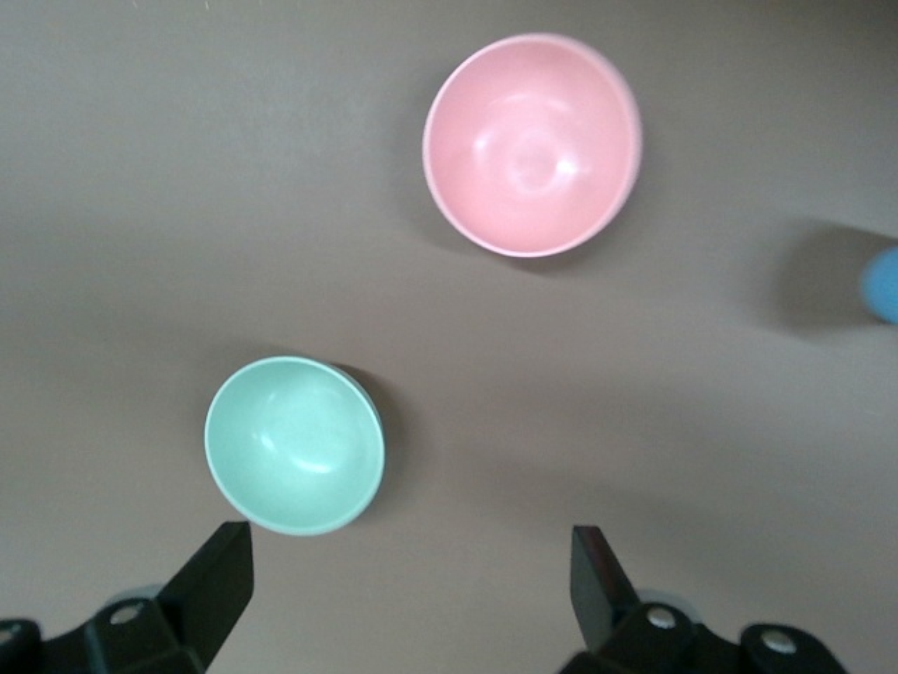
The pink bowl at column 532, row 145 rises 5 centimetres from the table.
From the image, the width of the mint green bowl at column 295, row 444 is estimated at 13 centimetres.
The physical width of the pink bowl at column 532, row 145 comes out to 14 centimetres.
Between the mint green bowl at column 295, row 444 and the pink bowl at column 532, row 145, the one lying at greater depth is the mint green bowl.
